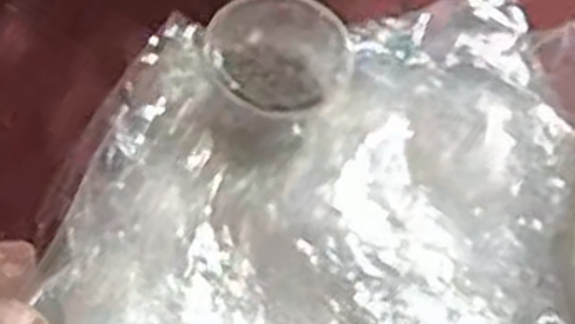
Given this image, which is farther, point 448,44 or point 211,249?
point 448,44

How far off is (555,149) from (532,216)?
6.0 cm

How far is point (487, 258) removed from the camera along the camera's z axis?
795 mm

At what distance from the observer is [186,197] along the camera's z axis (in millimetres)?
801

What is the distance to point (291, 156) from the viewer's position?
0.847m

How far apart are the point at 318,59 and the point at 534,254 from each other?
0.710 feet

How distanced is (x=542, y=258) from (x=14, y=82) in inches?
17.79

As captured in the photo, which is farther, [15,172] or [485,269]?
[15,172]

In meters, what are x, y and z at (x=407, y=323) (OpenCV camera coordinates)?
(0.083, 0.114, 0.768)

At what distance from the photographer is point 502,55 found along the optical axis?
2.940 ft

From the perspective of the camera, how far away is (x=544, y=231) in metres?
0.806

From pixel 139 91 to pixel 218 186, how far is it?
11.4 centimetres

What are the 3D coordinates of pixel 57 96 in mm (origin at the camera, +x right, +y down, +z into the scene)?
(-200, -58, 916)

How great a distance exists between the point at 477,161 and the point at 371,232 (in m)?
0.101

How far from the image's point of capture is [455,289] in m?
0.781

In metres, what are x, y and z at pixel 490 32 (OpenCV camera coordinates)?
(0.163, -0.105, 0.905)

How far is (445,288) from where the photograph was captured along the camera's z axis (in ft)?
2.562

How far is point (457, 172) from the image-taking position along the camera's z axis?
2.742 feet

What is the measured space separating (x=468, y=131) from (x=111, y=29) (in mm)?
322

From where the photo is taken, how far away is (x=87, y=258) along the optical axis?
75.3 centimetres
